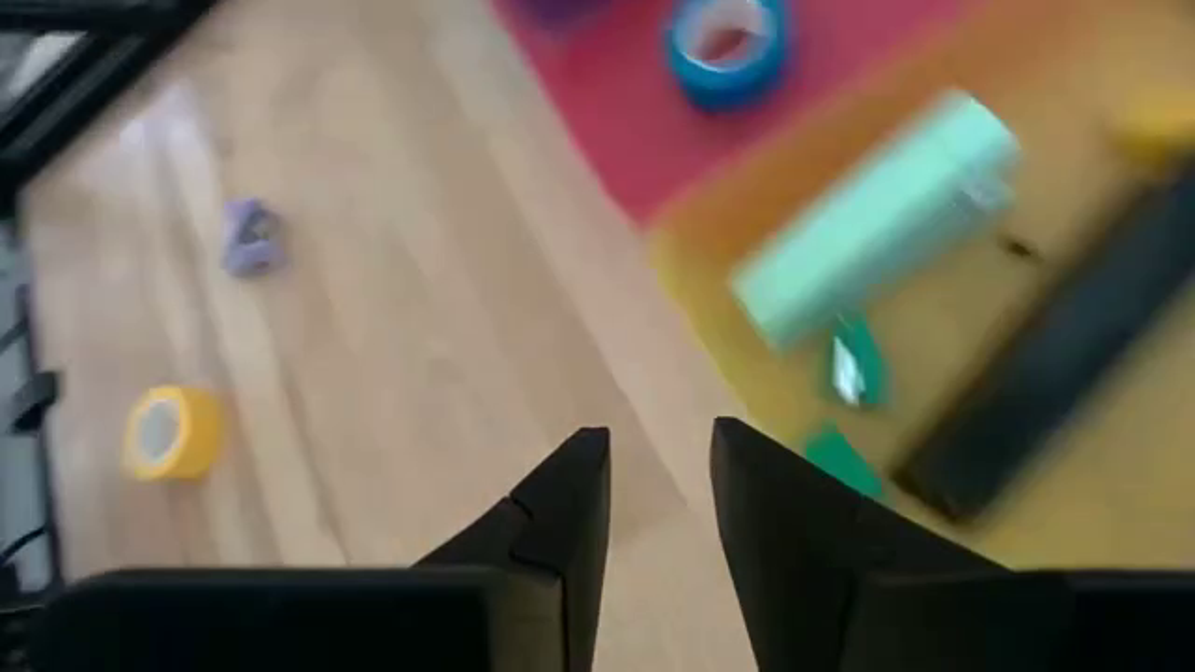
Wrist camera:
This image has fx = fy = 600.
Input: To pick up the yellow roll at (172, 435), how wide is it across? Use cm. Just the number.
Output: 6
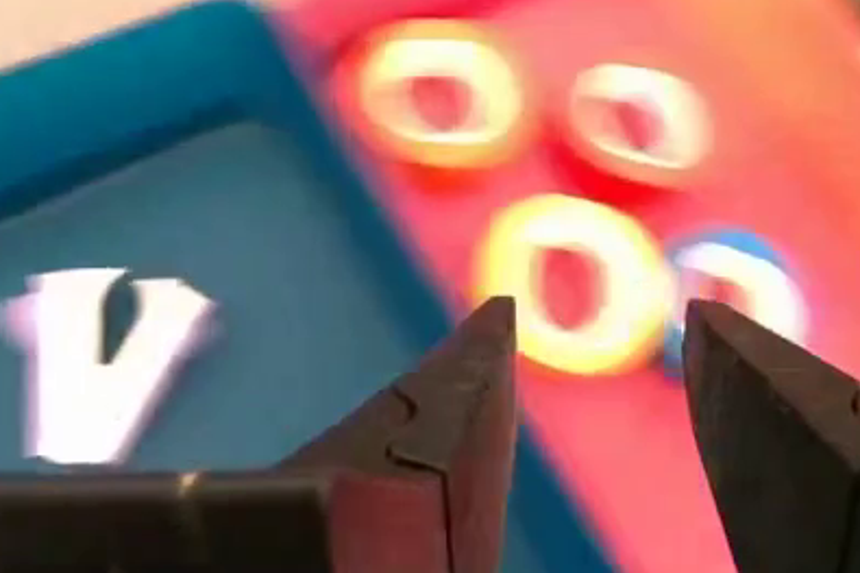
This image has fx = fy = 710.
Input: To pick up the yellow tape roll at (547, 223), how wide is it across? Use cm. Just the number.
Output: 7
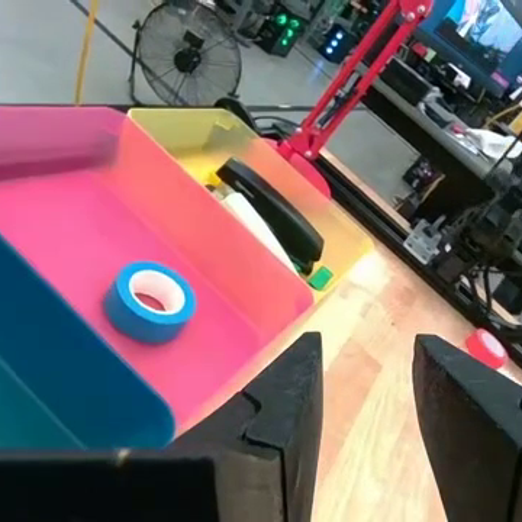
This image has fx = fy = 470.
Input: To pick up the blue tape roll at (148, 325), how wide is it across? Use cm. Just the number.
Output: 6
